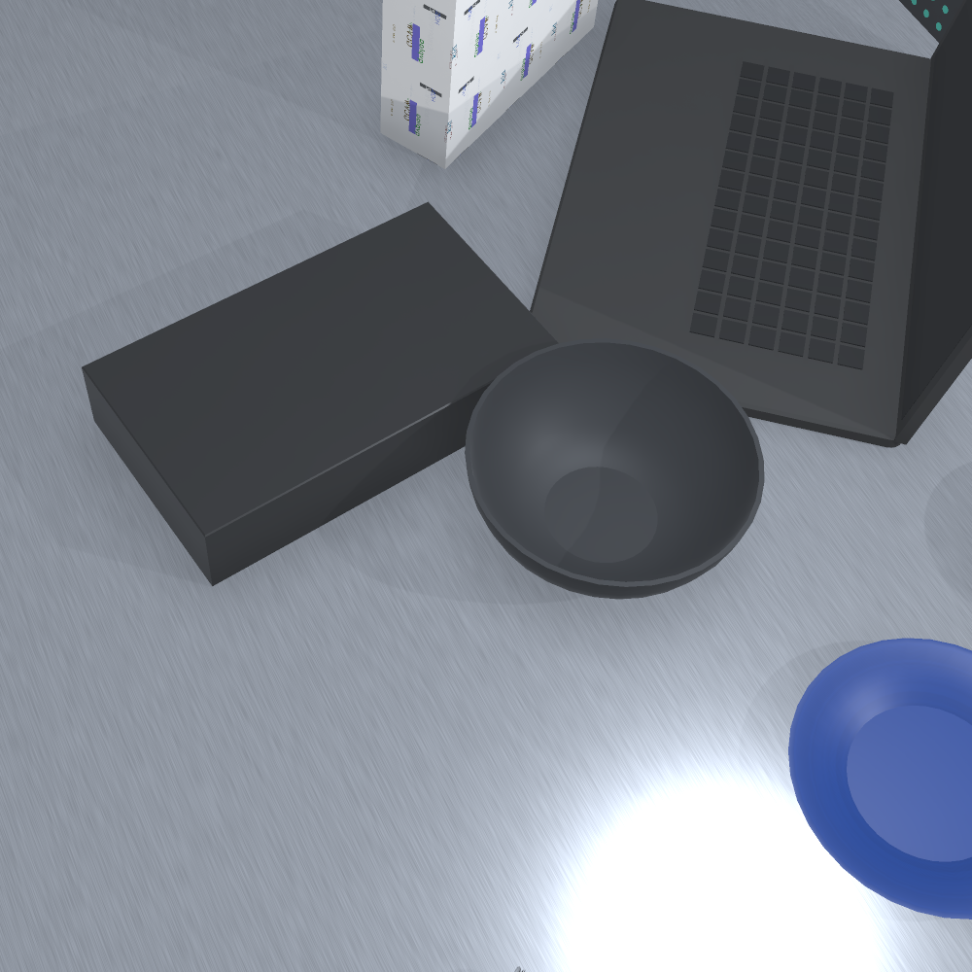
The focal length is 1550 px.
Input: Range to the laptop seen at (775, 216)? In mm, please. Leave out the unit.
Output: 1045
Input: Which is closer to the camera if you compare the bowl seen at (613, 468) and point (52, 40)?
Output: bowl seen at (613, 468)
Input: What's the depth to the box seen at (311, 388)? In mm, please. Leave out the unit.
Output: 887
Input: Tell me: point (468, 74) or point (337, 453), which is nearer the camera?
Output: point (337, 453)
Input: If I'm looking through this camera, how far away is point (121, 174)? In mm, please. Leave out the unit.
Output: 1043
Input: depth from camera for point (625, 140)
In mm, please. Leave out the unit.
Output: 1077
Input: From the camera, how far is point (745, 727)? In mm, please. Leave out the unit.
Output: 847
